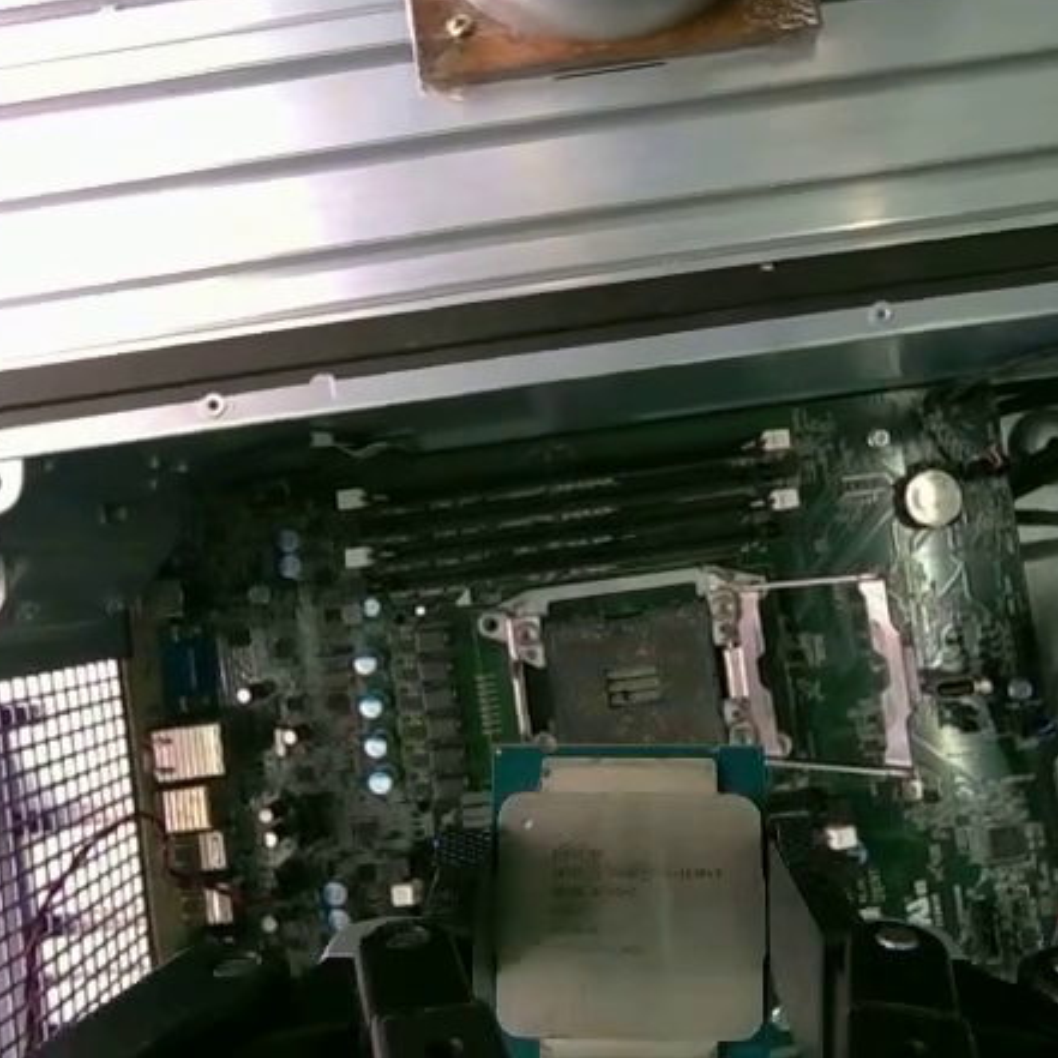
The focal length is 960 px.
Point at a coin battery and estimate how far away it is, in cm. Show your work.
Pixel: (929, 495)
Endpoints: (898, 499), (963, 499)
Size in pixels = 963 - 898 = 65 px
Real size ≈ 2.3 cm
Depth = focal length * real size / size in pixels = 960 * 2.3 / 65 = 34.0 cm
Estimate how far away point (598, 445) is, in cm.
34.1
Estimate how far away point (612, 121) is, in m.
0.373
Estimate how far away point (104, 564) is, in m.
0.263
